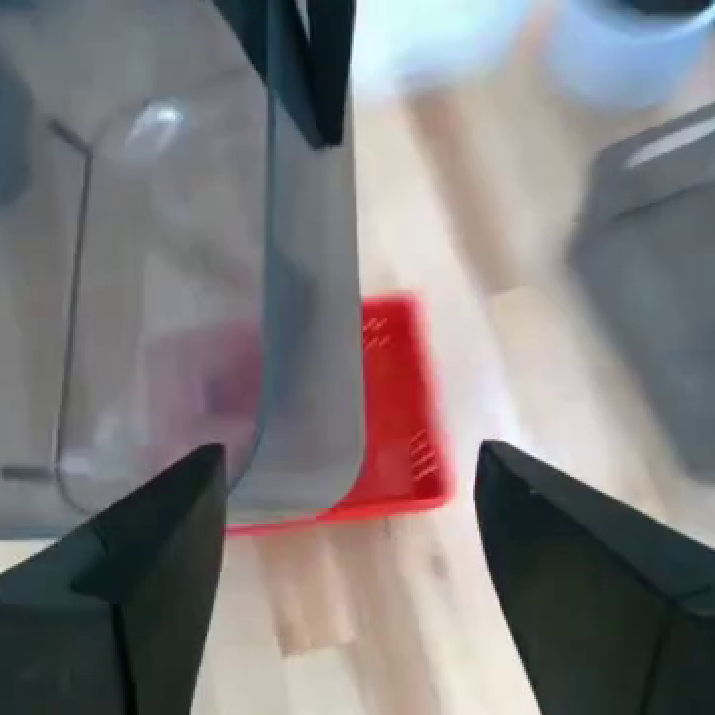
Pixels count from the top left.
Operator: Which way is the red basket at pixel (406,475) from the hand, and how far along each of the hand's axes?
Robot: About 5.8 cm right, 14.3 cm down and 24.0 cm forward.
